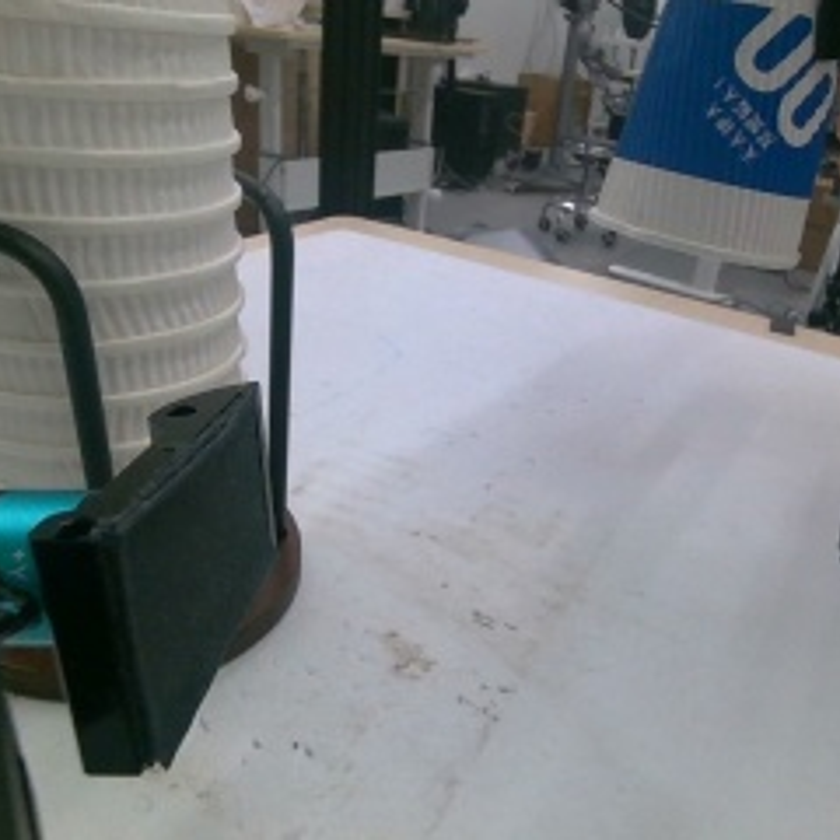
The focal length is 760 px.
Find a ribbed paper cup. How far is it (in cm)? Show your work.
Location: (708, 183)
Opposite edges: (637, 99), (821, 144)
Apparent span = √((821 − 637)² + (144 − 99)²) = 189 px
Actual span ≈ 6.1 cm
Distance from the camera = focal length × actual span ÷ apparent span = 760 × 6.1 ÷ 189 = 24.5 cm
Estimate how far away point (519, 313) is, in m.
0.538
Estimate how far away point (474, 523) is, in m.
0.305
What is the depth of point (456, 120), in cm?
365.7
